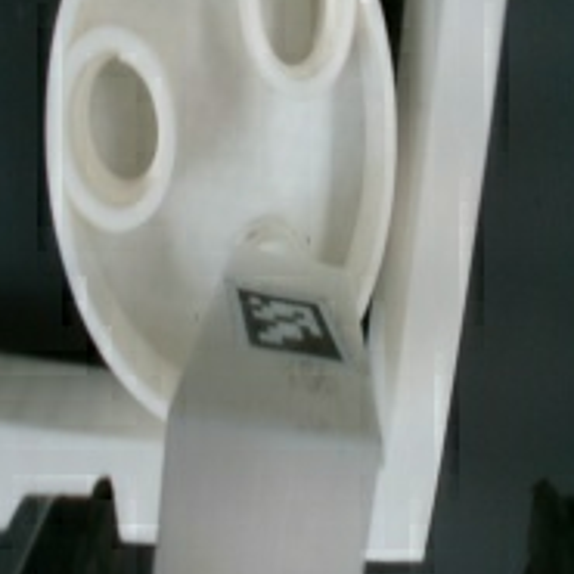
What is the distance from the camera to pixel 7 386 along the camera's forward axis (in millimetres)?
158

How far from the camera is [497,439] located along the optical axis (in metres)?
0.21

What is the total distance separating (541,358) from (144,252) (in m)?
0.16

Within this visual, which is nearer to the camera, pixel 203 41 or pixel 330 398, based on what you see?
pixel 330 398

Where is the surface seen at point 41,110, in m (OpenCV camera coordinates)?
(-0.080, -0.032, 0.160)

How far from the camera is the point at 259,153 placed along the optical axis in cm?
16.6

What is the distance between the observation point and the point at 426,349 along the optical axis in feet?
0.54

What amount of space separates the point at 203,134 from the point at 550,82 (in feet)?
0.44

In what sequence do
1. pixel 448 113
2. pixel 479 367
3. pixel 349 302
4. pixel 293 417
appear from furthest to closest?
pixel 479 367, pixel 448 113, pixel 349 302, pixel 293 417

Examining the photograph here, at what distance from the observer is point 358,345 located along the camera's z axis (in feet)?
0.35

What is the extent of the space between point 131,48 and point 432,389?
0.371 ft

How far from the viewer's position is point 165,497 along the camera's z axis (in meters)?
0.08

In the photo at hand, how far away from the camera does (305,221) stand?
17.2 centimetres

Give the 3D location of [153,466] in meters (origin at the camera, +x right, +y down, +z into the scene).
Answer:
(-0.042, 0.032, 0.155)

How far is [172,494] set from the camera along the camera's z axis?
2.98 inches

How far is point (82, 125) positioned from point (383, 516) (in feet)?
0.40

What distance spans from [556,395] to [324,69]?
140mm

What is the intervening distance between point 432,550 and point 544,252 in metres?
0.09

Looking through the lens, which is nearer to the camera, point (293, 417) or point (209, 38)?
point (293, 417)

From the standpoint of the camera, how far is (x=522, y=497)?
0.22m

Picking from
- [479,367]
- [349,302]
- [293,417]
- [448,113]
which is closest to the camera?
[293,417]

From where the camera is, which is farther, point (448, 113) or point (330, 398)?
point (448, 113)

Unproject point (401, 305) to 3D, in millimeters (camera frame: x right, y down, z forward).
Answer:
(39, 4, 164)
